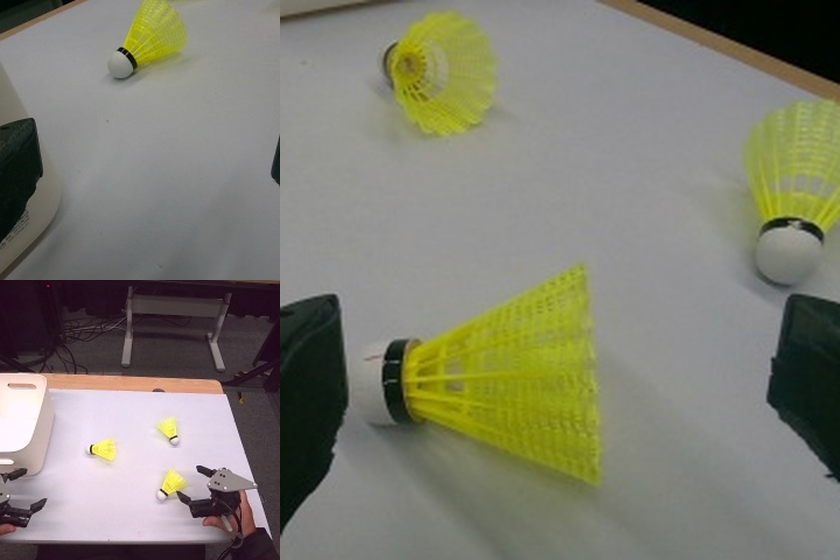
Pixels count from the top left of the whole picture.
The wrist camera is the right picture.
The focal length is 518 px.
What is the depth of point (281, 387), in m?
0.070
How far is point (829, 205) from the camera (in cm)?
22.9
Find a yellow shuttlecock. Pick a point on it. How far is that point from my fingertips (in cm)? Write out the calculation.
Where the fingertips would meet: pixel (557, 314), depth ≈ 11.2 cm
Yellow shuttlecock: pixel (513, 366), depth ≈ 14.3 cm
Ahead = object depth − fingertip depth = 14.3 − 11.2 = 3.1 cm
Right of the fingertips ≈ -1.0 cm
Down from the fingertips ≈ 1.6 cm
Total distance = √(ahead² + right² + down²) = √(3.1² + (-1.0)² + 1.6²) = 3.6 cm
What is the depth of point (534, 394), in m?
0.139
